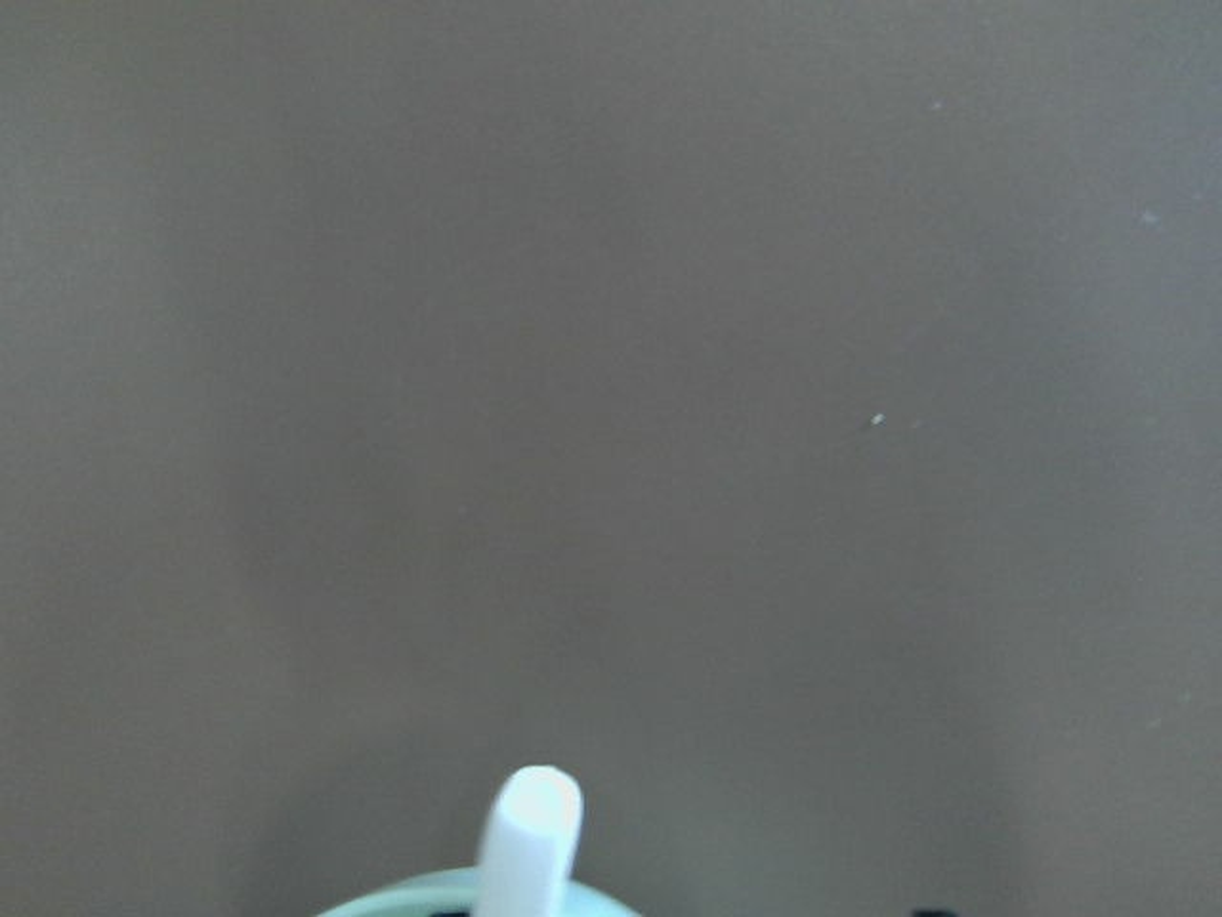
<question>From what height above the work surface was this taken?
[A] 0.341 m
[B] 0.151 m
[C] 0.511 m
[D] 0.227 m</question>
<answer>[D] 0.227 m</answer>
